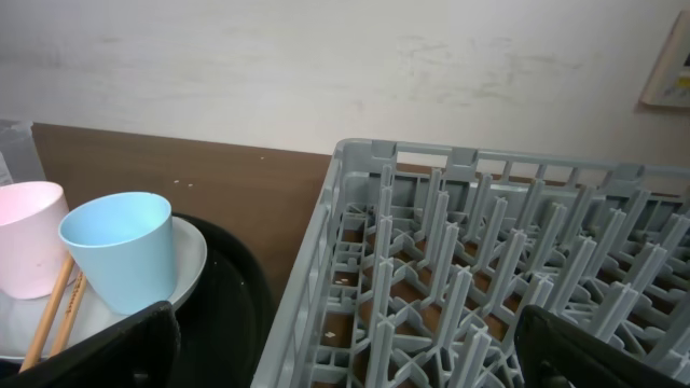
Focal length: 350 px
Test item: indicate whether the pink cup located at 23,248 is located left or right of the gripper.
Confirmed: left.
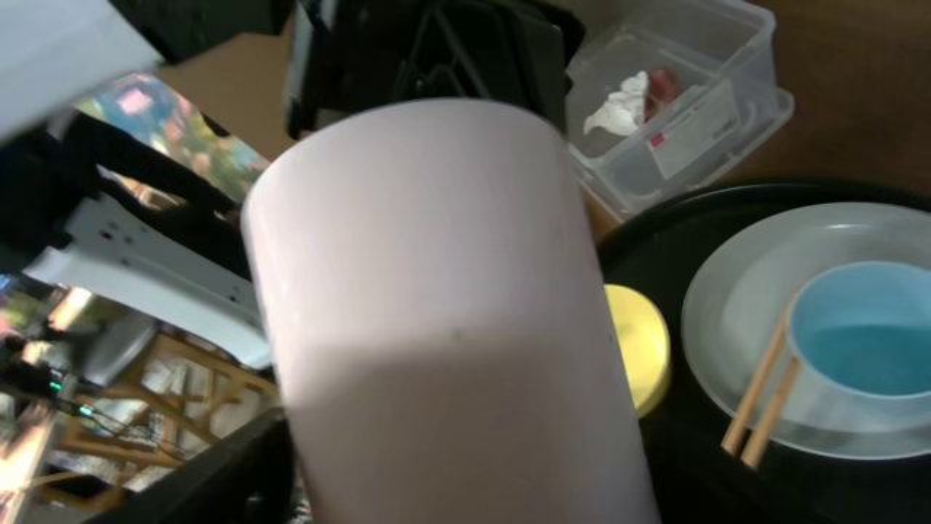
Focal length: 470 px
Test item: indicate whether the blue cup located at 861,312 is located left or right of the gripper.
Confirmed: right.
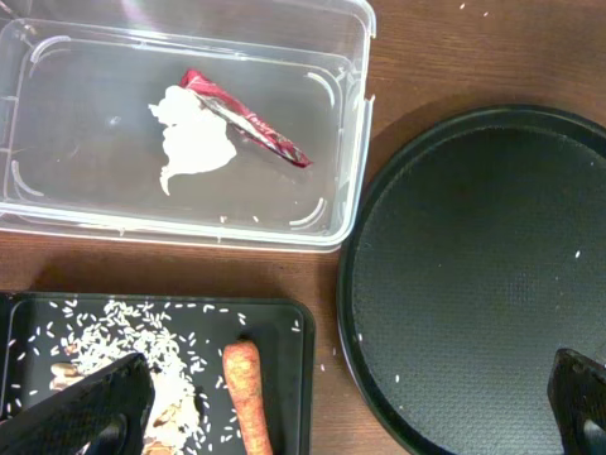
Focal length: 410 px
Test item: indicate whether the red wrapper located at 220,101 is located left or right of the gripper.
Confirmed: left.
